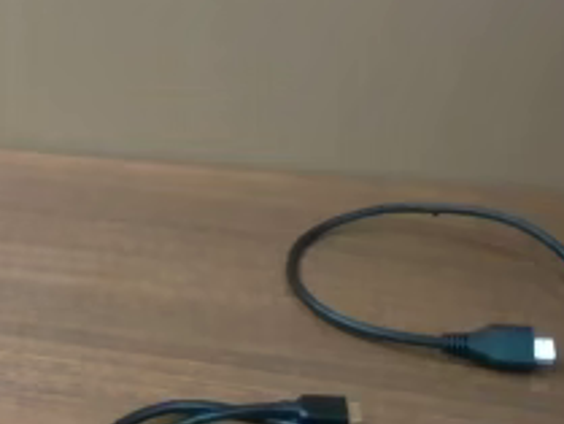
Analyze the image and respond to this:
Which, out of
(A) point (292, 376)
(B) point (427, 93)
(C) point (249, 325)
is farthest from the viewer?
(B) point (427, 93)

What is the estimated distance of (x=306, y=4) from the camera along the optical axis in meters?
0.591

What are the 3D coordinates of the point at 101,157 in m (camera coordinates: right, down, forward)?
(-0.133, -0.040, 0.631)

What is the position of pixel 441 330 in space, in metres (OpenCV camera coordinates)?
(0.079, 0.061, 0.475)

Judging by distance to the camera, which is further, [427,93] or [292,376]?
[427,93]

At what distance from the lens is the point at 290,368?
16.98 inches

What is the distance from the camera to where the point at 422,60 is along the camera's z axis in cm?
61.0

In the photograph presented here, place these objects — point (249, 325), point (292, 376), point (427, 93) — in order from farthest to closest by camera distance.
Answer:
point (427, 93), point (249, 325), point (292, 376)

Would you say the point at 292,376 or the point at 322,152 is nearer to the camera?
the point at 292,376

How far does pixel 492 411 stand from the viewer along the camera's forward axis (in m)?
0.421

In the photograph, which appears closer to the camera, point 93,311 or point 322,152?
point 93,311

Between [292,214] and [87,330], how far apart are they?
7.20 inches

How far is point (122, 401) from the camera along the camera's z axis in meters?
0.393

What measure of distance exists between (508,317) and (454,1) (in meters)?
0.216

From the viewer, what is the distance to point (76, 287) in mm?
474

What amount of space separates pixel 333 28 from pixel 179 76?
0.360ft

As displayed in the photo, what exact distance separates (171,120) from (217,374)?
0.257m

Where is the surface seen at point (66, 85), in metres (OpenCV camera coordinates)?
(-0.156, -0.092, 0.616)

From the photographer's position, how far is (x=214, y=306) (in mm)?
472

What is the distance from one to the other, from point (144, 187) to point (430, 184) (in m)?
0.200

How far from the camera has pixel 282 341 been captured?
449mm

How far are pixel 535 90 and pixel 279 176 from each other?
17.8 centimetres

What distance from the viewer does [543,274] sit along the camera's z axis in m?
0.539
